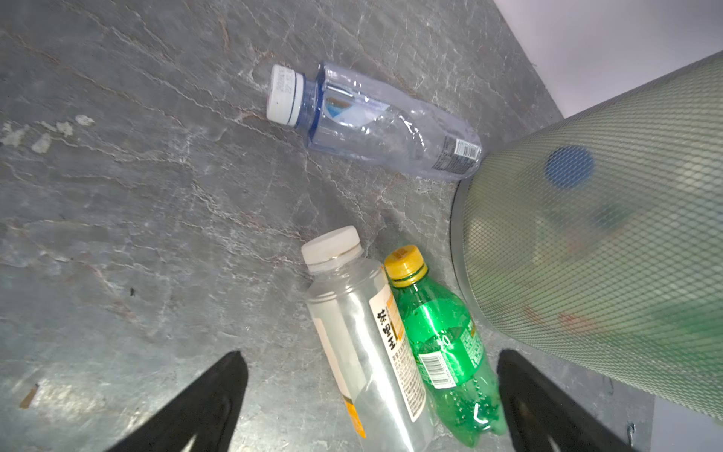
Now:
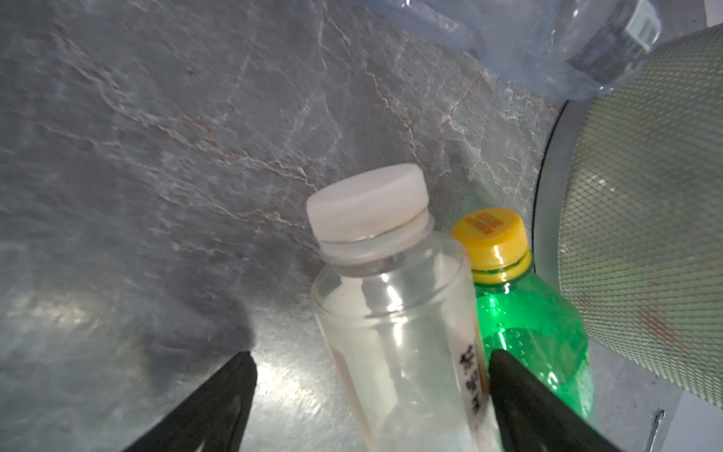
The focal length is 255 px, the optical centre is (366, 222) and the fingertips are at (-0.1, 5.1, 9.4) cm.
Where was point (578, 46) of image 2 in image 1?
[433, 162]
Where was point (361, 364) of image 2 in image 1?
[330, 321]
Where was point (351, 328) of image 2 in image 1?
[323, 301]
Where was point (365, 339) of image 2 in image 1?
[330, 305]
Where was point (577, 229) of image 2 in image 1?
[474, 256]
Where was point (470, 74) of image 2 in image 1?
[392, 172]
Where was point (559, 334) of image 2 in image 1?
[448, 313]
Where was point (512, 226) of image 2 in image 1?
[411, 252]
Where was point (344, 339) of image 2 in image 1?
[320, 307]
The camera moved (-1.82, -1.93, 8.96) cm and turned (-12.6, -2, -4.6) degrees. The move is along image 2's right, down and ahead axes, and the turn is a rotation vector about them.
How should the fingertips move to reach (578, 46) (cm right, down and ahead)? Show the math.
In image 1: (433, 162)
Lens distortion: small
With the camera's turn undone = (433, 162) rotated by (12.6, 2, 4.6) degrees = (456, 104)
Shift in x = 456 - 578 = -122 px
Pixels from centre = 456 - 366 = 90 px
Depth = (focal length · move right - pixels from centre · move ahead) / shift = (255 · (-1.82) - 90 · 8.96) / (-122) = (-464.1 - 806.4) / (-122) = -1270.5 / (-122) = 10.4 cm
Right of the camera ≈ 8.7 cm
Down from the camera ≈ -6.7 cm
Offset = (right, down, depth) - fingertips = (8.7, -6.7, 10.4) - (-0.1, 5.1, 9.4) = (8.8, -11.8, 1.0) cm
Between the fingers? no
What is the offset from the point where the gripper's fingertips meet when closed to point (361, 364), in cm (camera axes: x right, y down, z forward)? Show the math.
In image 1: (330, 321)
Lens distortion: small
With the camera's turn undone = (330, 321) rotated by (12.6, 2, 4.6) degrees = (336, 258)
Shift in y = 258 - 364 = -106 px
Pixels from centre = 258 - 222 = 36 px
Depth = (focal length · move down - pixels from centre · move ahead) / shift = (255 · (-1.93) - 36 · 8.96) / (-106) = (-492.15 - 322.56) / (-106) = -814.71 / (-106) = 7.7 cm
Right of the camera ≈ -0.1 cm
Down from the camera ≈ 4.0 cm
Offset = (right, down, depth) - fingertips = (-0.1, 4.0, 7.7) - (-0.1, 5.1, 9.4) = (0.0, -1.1, -1.7) cm
Between the fingers? maybe
